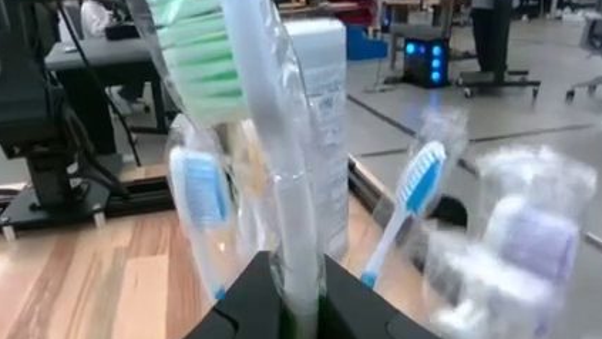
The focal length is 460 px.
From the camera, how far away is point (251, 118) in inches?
2.86

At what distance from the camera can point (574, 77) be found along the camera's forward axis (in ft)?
15.28

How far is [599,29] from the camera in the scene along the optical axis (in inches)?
152.60

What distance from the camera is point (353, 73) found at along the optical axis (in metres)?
5.49

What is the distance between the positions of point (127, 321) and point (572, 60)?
584.4 cm

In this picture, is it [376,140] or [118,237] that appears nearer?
[118,237]

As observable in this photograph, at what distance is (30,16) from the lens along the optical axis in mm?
464

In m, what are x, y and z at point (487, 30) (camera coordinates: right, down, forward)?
(1.549, -1.161, 4.134)

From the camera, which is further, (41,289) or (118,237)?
(118,237)

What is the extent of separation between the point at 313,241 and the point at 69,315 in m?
0.38

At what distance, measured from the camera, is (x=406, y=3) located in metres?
5.14

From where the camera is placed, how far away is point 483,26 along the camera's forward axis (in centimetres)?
413.4

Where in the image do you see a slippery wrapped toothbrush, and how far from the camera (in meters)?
(226, 49), 0.071 meters

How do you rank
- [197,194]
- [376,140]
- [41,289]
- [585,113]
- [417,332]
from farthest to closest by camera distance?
[585,113]
[376,140]
[41,289]
[197,194]
[417,332]

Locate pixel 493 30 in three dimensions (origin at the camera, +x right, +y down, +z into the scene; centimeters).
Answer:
(158.3, -115.1, 410.2)

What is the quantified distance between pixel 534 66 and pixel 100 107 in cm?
506.7

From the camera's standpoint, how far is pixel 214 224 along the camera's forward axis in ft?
0.52

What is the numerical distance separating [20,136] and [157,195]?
17.0 centimetres
